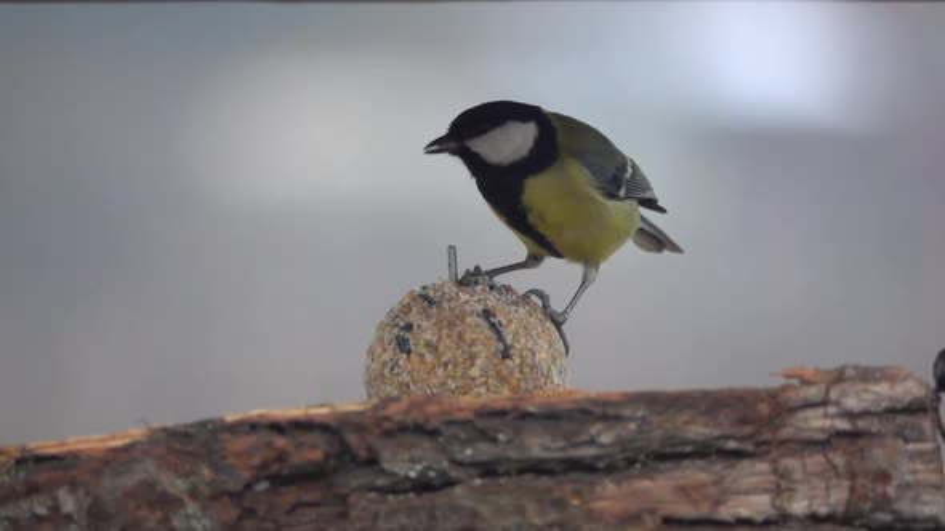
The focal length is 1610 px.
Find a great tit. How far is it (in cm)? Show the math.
Pixel: (554, 187)
Edge pixels: (462, 114), (679, 251)
Size in the image = sqrt((679 - 462)**2 + (251 - 114)**2) = 257 px
Physical size ~ 9.2 cm
Depth = focal length * physical size / size in the image = 1610 * 9.2 / 257 = 57.6 cm
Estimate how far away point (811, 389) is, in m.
0.412
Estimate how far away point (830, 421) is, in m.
0.411
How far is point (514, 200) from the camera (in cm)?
56.4
